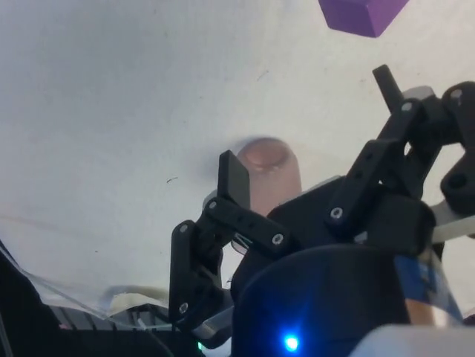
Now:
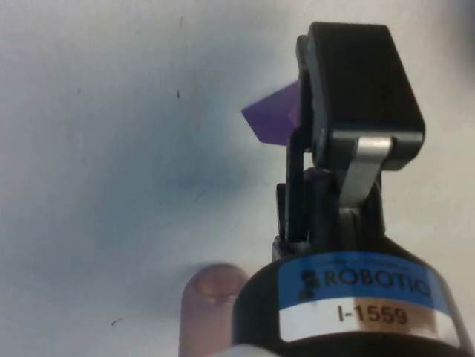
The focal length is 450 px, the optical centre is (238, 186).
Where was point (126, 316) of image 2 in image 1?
[180, 176]
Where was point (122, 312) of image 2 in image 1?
[177, 173]
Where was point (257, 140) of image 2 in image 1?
[327, 26]
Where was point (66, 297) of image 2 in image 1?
[131, 156]
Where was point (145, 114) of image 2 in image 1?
out of view
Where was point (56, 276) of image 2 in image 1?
[125, 137]
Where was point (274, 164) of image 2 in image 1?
[337, 50]
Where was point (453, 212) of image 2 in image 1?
out of view
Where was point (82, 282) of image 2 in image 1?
[147, 144]
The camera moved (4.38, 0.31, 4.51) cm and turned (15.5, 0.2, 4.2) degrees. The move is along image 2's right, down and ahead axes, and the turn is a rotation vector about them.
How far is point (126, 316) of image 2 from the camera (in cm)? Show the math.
In image 1: (180, 176)
Lens distortion: small
With the camera's turn undone = (180, 176) rotated by (-15.5, -0.2, -4.2) degrees = (180, 305)
Shift in x = 180 - 126 = 54 px
Pixels from centre = 180 - 238 = -58 px
Depth = (focal length * move right - pixels from centre * move ahead) / shift = (450 * 4.38 - (-58) * 4.51) / 54 = (1971 - (-261.58)) / 54 = 2232.58 / 54 = 41.3 cm
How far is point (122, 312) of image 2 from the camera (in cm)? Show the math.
In image 1: (177, 173)
Lens distortion: small
With the camera's turn undone = (177, 173) rotated by (-15.5, -0.2, -4.2) degrees = (177, 302)
Shift in x = 177 - 122 = 55 px
Pixels from centre = 177 - 238 = -61 px
Depth = (focal length * move right - pixels from centre * move ahead) / shift = (450 * 4.38 - (-61) * 4.51) / 55 = (1971 - (-275.11)) / 55 = 2246.11 / 55 = 40.8 cm
